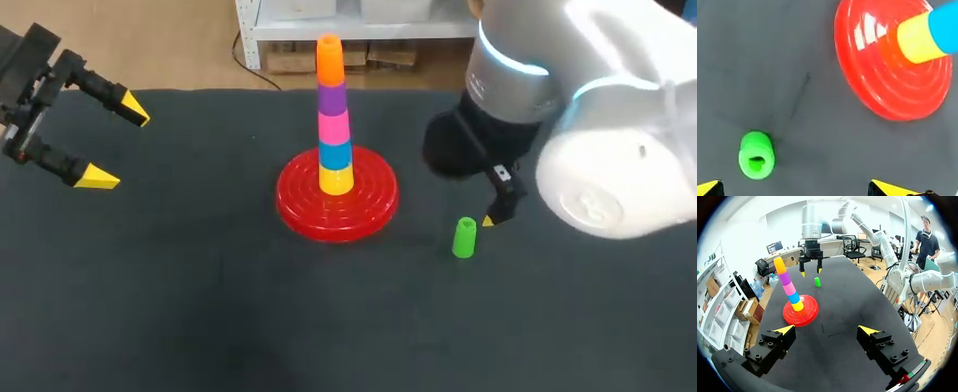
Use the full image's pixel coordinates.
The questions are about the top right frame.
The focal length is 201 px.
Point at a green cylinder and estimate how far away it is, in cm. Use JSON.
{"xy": [755, 155], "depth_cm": 12.3}
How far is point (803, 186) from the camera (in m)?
0.188
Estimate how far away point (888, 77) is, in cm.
17.9
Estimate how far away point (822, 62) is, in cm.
18.8
